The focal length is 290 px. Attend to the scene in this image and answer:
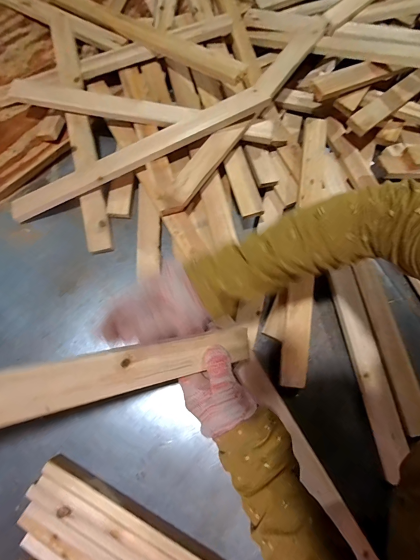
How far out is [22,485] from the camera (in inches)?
16.69

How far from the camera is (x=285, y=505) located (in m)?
0.281

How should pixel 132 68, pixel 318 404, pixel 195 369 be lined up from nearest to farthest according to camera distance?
pixel 195 369 < pixel 318 404 < pixel 132 68

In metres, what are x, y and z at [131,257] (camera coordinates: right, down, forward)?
(-0.145, -0.041, 0.535)

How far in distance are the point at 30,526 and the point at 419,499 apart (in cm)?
44.4

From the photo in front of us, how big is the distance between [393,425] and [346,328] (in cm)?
15.4

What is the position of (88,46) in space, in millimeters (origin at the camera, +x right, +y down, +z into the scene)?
(-264, -507, 632)

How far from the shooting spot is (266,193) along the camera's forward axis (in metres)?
0.567

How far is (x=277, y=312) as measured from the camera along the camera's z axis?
1.635 feet

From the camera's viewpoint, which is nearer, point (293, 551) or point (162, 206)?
point (293, 551)

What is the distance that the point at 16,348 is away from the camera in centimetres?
47.1

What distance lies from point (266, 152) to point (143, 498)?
60.9cm

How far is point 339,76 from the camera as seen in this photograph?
536 mm

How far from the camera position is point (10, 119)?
585 millimetres

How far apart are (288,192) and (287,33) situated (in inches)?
14.75

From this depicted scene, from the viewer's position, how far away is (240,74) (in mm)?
485

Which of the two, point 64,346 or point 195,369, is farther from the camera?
point 64,346

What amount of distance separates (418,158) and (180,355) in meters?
0.542

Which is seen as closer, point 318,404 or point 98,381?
point 98,381

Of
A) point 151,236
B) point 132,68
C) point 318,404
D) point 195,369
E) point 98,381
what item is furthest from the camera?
point 132,68

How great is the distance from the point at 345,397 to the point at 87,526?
0.409 metres

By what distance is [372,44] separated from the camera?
0.563m

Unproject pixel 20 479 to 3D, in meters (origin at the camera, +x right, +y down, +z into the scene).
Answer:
(-0.277, 0.291, 0.425)
